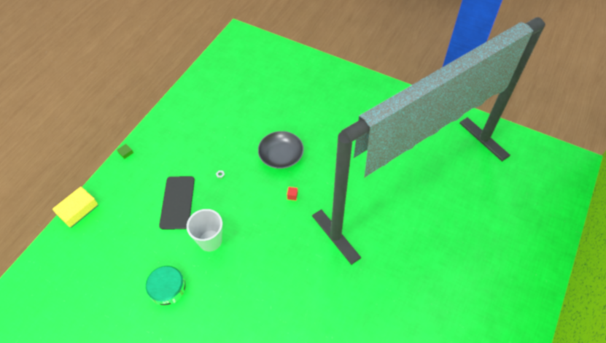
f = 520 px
Work out how far the phone seen at (176, 203) is from the camera's viewpoint. -> ~1.31 m
the depth at the sponge seen at (76, 207)? -> ~1.27 m
How far does the cup seen at (206, 229) lie from the point of view of this shot? -> ~1.26 m
What's the distance to the can seen at (165, 285) from the camera position? -> ~1.16 m
